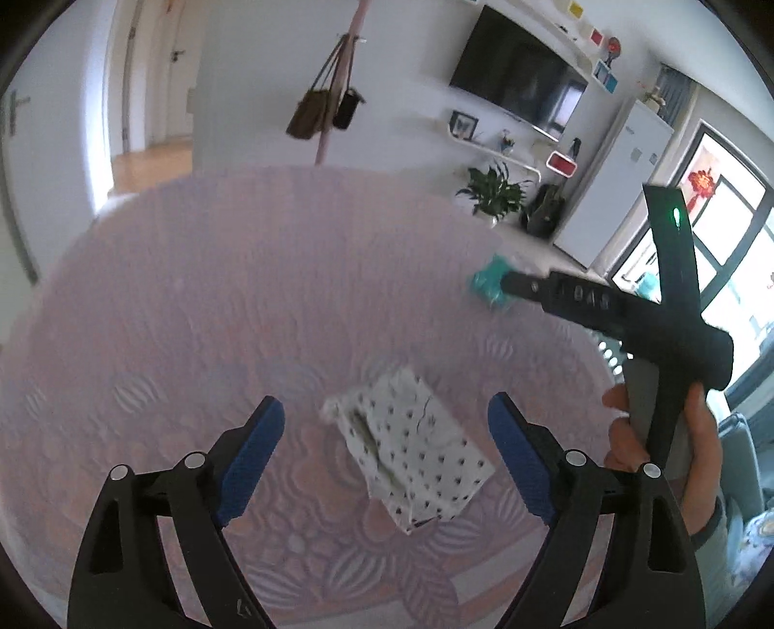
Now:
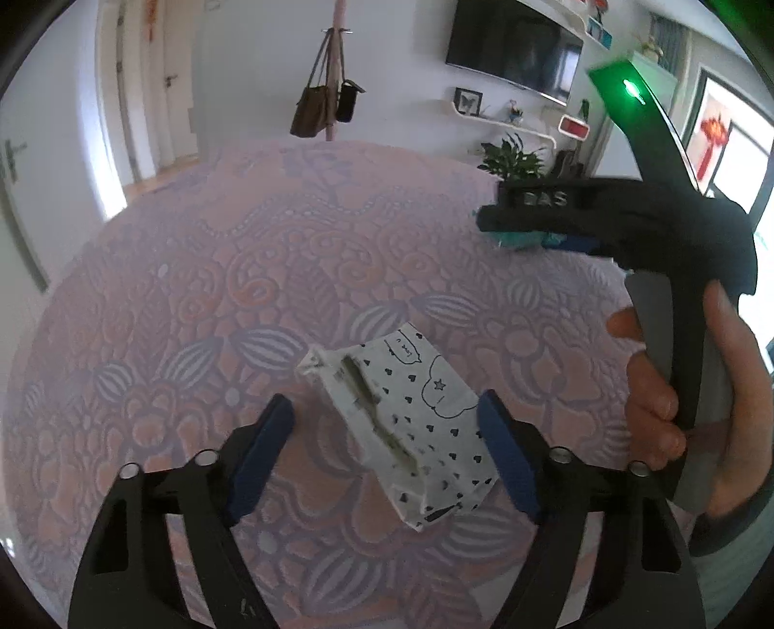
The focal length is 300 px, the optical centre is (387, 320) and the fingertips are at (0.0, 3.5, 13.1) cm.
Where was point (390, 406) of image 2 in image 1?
[393, 437]
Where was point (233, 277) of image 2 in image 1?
[252, 304]
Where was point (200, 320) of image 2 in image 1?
[222, 344]
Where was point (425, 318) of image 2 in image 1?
[421, 362]
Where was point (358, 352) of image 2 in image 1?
[366, 391]
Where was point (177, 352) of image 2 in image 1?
[202, 373]
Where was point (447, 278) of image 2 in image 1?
[439, 328]
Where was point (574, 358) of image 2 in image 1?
[535, 405]
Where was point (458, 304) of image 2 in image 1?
[447, 352]
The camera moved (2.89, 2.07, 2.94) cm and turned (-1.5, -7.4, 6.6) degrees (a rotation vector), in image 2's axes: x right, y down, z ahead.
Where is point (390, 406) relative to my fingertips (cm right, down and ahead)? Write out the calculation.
In image 1: (393, 437)
Lens distortion: small
Without the rotation = (393, 437) rotated by (1.5, 7.4, -6.6) degrees = (445, 426)
Shift in x = 445 - 390 = 55 px
Pixels from centre = 445 - 387 = 58 px
Depth = (focal length × move right - pixels from centre × move ahead) / shift = (300 × 2.89 - 58 × 2.94) / 55 = (867 - 170.52) / 55 = 696.48 / 55 = 12.7 cm
Right of the camera = (x - centre x) × depth / focal length = (390 - 387) × 12.7 / 300 = 0.1 cm
Down from the camera = (y - centre y) × depth / focal length = (406 - 320) × 12.7 / 300 = 3.6 cm
From the fingertips = (right, down, depth) - fingertips = (0.1, 3.6, 12.7) - (0.0, 3.5, 13.1) = (0.1, 0.1, -0.4) cm
Between the fingers? yes
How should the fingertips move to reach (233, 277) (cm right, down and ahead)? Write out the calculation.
In image 1: (252, 304)
Lens distortion: too large to triangulate
Depth ≈ 16.8 cm
Right of the camera ≈ -9.6 cm
Down from the camera ≈ -2.7 cm
From the fingertips = (right, down, depth) - fingertips = (-9.6, -2.7, 16.8) - (0.0, 3.5, 13.1) = (-9.6, -6.2, 3.7) cm
Between the fingers? no
